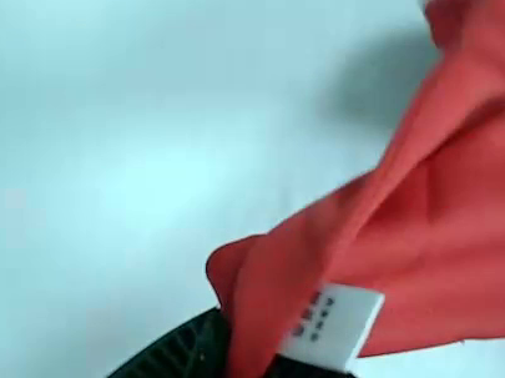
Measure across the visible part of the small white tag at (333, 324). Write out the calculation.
Physical size ≈ 1.4 cm
Edges: (308, 312), (365, 341)
Apparent size = √((365 - 308)² + (341 - 312)²) = 64 px
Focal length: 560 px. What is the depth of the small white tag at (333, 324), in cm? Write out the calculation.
Depth = focal length × physical size / apparent size = 560 × 1.4 / 64 = 12.2 cm
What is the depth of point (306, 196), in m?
0.258
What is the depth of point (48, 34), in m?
0.259
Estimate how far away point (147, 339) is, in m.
0.280
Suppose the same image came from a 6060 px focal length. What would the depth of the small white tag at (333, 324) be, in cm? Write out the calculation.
Depth = focal length × physical size / apparent size = 6060 × 1.4 / 64 = 132.6 cm
